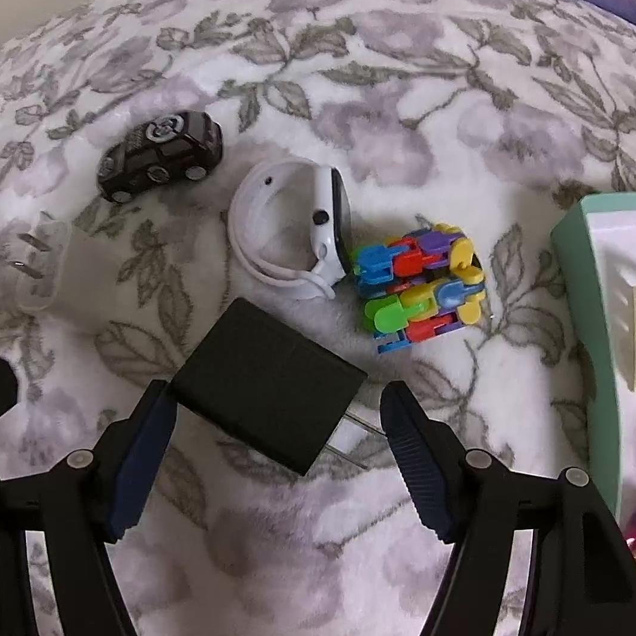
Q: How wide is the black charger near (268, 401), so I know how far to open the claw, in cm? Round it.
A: Maybe 5 cm.
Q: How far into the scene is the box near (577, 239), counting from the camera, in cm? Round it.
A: Around 11 cm.
